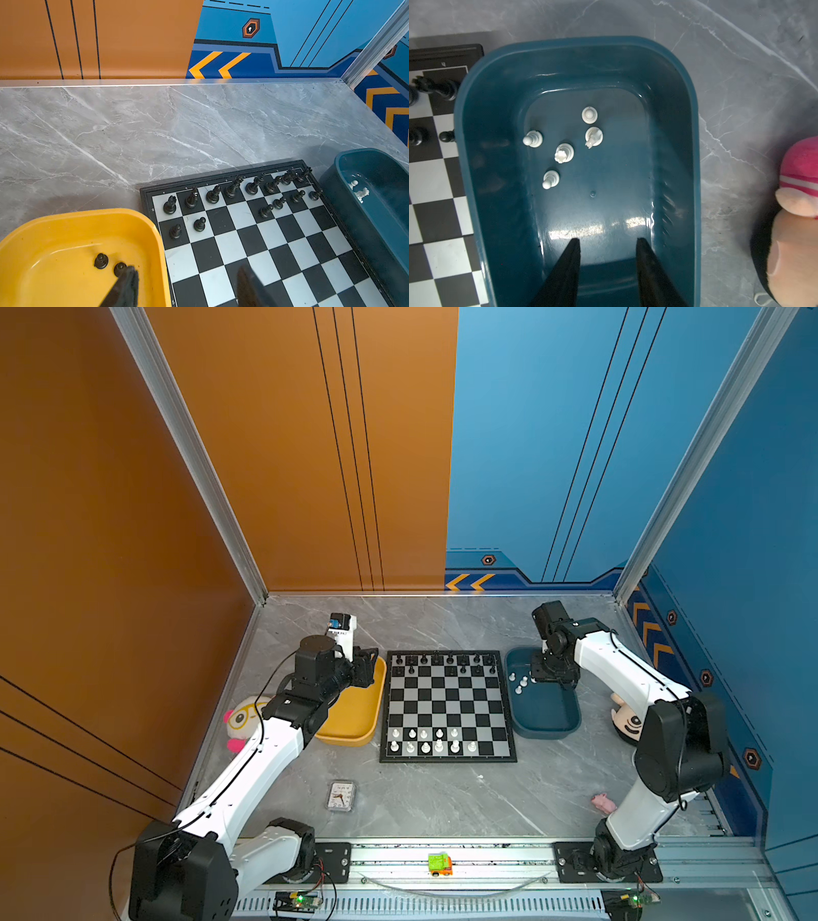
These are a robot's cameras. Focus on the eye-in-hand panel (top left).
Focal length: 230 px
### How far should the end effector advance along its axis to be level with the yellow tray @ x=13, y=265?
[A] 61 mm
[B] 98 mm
[B]

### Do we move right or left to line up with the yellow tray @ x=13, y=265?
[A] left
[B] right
[A]

